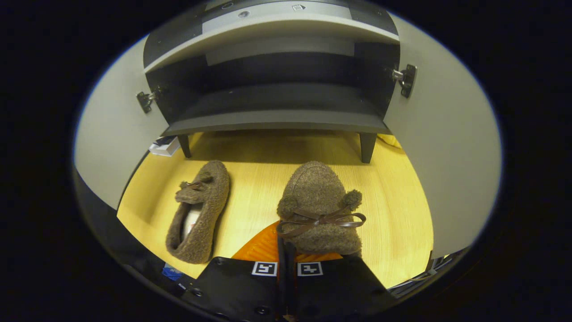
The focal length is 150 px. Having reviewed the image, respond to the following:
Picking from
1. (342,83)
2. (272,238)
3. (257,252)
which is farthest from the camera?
(342,83)

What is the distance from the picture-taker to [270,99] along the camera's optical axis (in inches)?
10.59

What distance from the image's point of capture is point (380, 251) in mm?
166

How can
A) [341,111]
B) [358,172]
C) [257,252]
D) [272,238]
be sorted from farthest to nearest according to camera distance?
[358,172] → [341,111] → [272,238] → [257,252]

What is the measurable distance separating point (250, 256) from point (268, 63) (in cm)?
45.5

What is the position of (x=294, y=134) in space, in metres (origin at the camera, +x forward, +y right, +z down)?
(0.369, 0.021, -0.089)

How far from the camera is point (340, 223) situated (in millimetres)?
105

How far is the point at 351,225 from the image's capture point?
0.102 metres

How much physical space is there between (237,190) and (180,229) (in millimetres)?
148

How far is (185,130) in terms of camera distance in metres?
0.228

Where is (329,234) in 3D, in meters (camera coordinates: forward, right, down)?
(0.098, 0.034, 0.064)

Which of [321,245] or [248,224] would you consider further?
[248,224]

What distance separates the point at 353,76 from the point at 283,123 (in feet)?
0.999

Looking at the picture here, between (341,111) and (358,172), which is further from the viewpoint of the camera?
(358,172)

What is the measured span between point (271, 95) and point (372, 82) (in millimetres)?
224

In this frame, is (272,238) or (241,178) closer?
(272,238)

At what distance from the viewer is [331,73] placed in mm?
311

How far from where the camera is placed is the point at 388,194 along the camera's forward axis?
0.772 ft

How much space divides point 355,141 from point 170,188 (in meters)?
0.509

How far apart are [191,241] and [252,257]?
134 mm

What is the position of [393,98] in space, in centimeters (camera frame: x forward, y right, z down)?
(14.3, 15.9, -11.1)

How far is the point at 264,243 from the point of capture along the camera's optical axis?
0.097m

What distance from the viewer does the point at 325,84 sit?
0.332 metres
